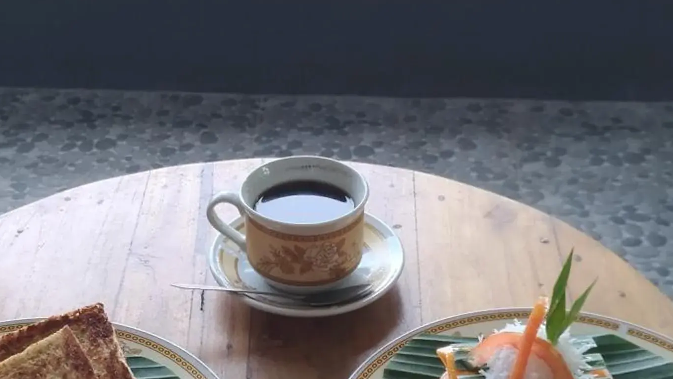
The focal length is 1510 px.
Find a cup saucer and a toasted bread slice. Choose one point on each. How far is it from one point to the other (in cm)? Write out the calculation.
Cup saucer: pixel (323, 296), depth ≈ 96.2 cm
Toasted bread slice: pixel (88, 339), depth ≈ 89.7 cm
Difference in the image plane ≈ 14.2 cm
Depth difference = 96.2 - 89.7 = 6.5 cm
Total distance = √(difference in the image plane² + depth difference²) = √(14.2² + 6.5²) = 15.6 cm
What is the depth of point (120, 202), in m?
1.061
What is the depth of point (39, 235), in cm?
102.5
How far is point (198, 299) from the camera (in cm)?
96.9
